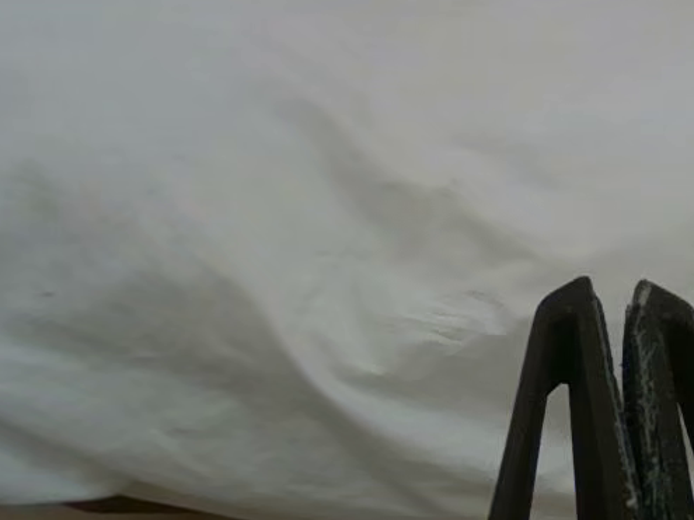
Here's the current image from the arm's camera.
Is the point at column 170, row 395 nearer the camera than the point at column 641, row 227, or is it the reverse?
=> point at column 641, row 227
Guess how far the point at column 398, row 496 is from the lens. I need it in inches. Digits only.
=> 20.1
i need the depth for the point at column 332, row 203
I need it in inches. Digits only.
=> 18.5
What is the distance between the camera and the point at column 233, row 292 (inches)? Digits only.
=> 18.6
What is the direct line distance between the point at column 14, row 117 and the point at column 398, row 496 (inches)? Digits only.
=> 11.0
